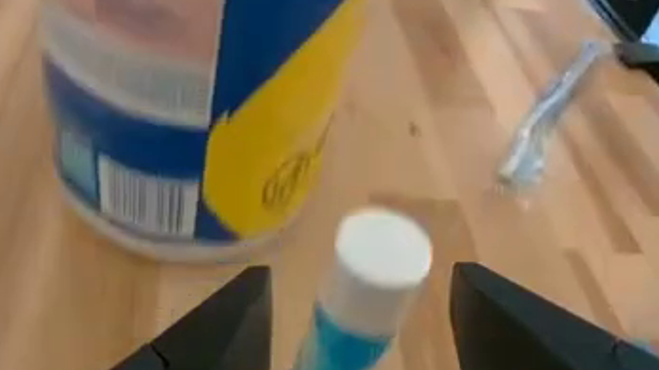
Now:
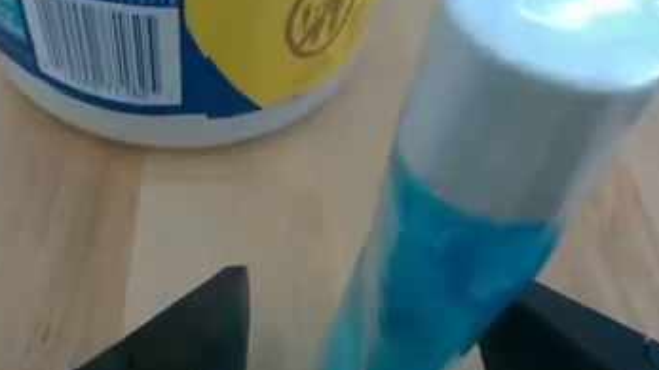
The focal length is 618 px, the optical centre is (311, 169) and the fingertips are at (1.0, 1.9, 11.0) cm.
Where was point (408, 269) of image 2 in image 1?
[322, 359]
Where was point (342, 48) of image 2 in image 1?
[296, 201]
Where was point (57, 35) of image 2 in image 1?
[119, 194]
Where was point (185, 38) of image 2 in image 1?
[200, 202]
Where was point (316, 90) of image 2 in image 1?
[275, 228]
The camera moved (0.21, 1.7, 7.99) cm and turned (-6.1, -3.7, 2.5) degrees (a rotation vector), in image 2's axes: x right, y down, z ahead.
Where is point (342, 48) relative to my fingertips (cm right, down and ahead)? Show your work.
Match in image 1: (296, 201)
Lens distortion: small
Corrected for the turn = (296, 201) rotated by (6.1, 3.7, -2.5) degrees = (336, 135)
Disparity in y = 135 - 48 = 87 px
Pixels from centre = 135 - 169 = -34 px
Depth = (focal length × move down - pixels from centre × move ahead) / disparity = (618 × 1.7 - (-34) × 7.99) / 87 = (1050.6 - (-271.66)) / 87 = 1322.26 / 87 = 15.2 cm
Right of the camera = (x - centre x) × depth / focal length = (342 - 311) × 15.2 / 618 = 0.8 cm
Down from the camera = (y - centre y) × depth / focal length = (48 - 169) × 15.2 / 618 = -3.0 cm
Offset = (right, down, depth) - fingertips = (0.8, -3.0, 15.2) - (1.0, 1.9, 11.0) = (-0.2, -4.9, 4.2) cm
Would the fingertips close on that exact spot? no
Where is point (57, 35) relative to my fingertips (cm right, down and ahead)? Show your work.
Match in image 1: (119, 194)
Lens distortion: small
Corrected for the turn = (119, 194) rotated by (6.1, 3.7, -2.5) degrees = (162, 136)
Disparity in x = 162 - 57 = 105 px
Pixels from centre = 162 - 311 = -149 px
Depth = (focal length × move right - pixels from centre × move ahead) / disparity = (618 × 0.21 - (-149) × 7.99) / 105 = (129.78 - (-1190.51)) / 105 = 1320.29 / 105 = 12.6 cm
Right of the camera = (x - centre x) × depth / focal length = (57 - 311) × 12.6 / 618 = -5.2 cm
Down from the camera = (y - centre y) × depth / focal length = (35 - 169) × 12.6 / 618 = -2.7 cm
Offset = (right, down, depth) - fingertips = (-5.2, -2.7, 12.6) - (1.0, 1.9, 11.0) = (-6.2, -4.6, 1.6) cm
Would the fingertips close on that exact spot? no
